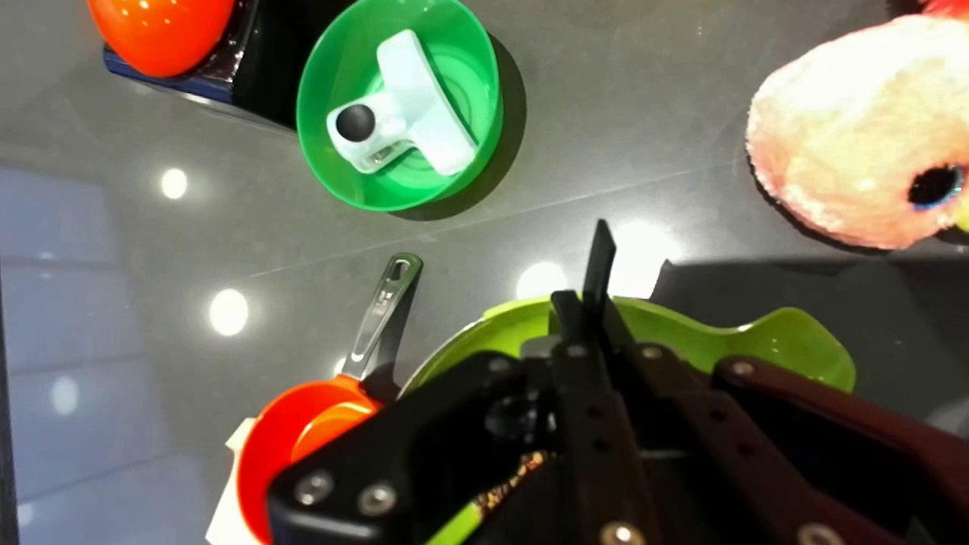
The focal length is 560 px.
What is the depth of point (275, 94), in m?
0.33
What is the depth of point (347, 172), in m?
0.33
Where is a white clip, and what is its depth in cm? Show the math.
Location: (424, 113)
Edge pixels: (338, 151), (444, 93)
Apparent size = √((444 - 338)² + (151 - 93)²) = 121 px
Real size ≈ 6.8 cm
Depth = focal length × real size / apparent size = 560 × 6.8 / 121 = 31.5 cm
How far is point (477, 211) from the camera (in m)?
0.33
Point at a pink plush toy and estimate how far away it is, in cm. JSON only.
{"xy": [840, 129], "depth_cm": 20.3}
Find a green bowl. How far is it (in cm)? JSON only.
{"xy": [323, 144], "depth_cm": 32.8}
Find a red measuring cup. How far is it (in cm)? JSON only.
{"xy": [276, 434], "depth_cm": 33.0}
